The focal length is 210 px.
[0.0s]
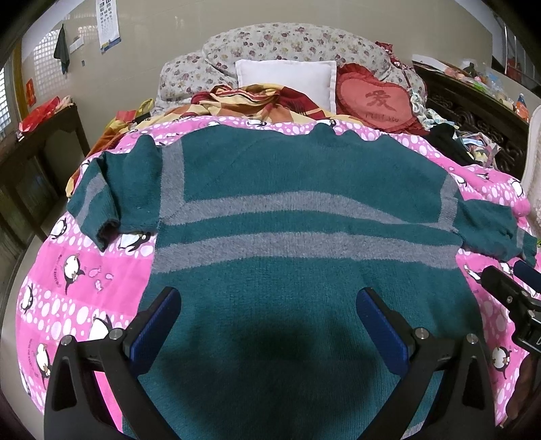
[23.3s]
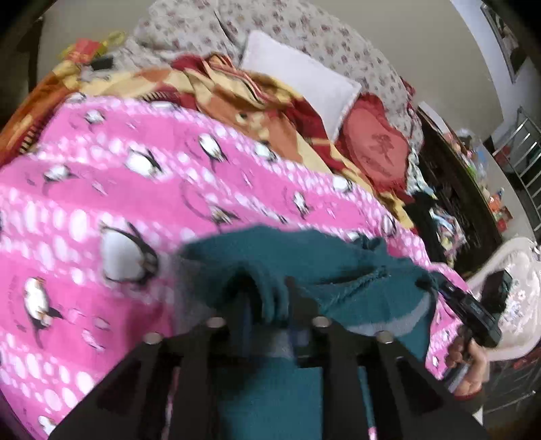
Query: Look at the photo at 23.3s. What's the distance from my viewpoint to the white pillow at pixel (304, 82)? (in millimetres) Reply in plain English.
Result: Roughly 493 mm from the viewpoint.
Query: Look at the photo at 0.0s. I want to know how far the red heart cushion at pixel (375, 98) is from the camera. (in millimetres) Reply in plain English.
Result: Approximately 628 mm.
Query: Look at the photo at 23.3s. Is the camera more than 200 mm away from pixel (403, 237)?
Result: yes
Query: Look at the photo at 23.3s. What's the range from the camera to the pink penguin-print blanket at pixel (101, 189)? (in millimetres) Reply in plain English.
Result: Approximately 131 mm.
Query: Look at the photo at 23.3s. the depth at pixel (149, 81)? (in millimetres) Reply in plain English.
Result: 288 mm.
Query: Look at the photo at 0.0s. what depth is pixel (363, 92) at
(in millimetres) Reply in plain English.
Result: Close to 644 mm.
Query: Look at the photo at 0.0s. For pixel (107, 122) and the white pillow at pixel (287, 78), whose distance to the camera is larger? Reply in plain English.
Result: Pixel (107, 122) sits farther back.
